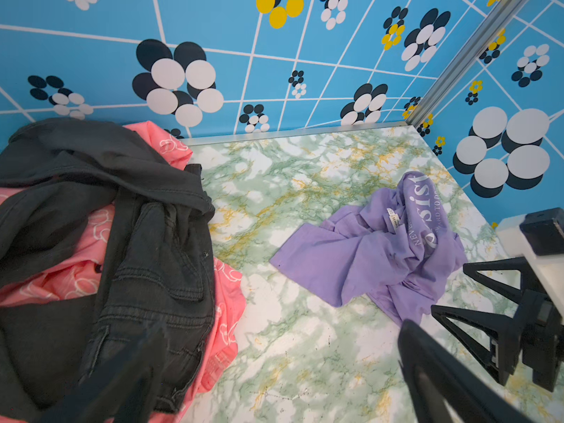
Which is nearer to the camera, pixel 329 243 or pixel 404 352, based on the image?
pixel 404 352

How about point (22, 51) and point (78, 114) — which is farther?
point (78, 114)

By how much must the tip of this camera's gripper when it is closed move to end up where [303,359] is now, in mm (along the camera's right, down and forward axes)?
(35, 169, 286)

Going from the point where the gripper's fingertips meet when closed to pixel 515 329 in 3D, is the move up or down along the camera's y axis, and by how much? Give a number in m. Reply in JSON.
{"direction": "down", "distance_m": 0.055}

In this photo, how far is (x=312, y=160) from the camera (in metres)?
0.593

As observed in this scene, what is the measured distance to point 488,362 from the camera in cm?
25.0

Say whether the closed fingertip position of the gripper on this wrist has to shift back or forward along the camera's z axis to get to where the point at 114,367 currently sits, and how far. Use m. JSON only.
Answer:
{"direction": "back", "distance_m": 0.027}

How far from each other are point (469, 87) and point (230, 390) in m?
0.896

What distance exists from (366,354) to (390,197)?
310mm

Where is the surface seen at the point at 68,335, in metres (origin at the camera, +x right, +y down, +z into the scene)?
(-0.225, 0.121, 0.254)

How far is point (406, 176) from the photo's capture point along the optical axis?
52.7cm

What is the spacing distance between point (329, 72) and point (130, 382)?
2.029 ft

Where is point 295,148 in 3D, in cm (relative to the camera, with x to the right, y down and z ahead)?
(3.5, -15.2, 59.7)

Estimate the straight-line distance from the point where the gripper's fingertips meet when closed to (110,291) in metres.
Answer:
0.242

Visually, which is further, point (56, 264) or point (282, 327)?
point (282, 327)

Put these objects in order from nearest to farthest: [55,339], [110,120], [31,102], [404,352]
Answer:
[404,352] < [55,339] < [31,102] < [110,120]

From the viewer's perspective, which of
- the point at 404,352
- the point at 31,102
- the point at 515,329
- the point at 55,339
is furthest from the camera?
the point at 31,102

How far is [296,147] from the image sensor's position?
23.62 inches

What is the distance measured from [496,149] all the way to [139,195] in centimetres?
86.2

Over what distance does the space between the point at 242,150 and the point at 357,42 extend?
0.341 meters

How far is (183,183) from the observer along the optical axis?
367 millimetres

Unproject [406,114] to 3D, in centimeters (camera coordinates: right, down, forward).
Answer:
(43.0, -31.5, 80.5)

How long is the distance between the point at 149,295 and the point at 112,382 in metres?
0.213

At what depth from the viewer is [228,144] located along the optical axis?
55.1 centimetres

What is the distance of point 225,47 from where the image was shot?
422 mm

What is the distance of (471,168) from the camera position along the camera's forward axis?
0.710 m

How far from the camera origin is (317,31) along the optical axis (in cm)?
46.0
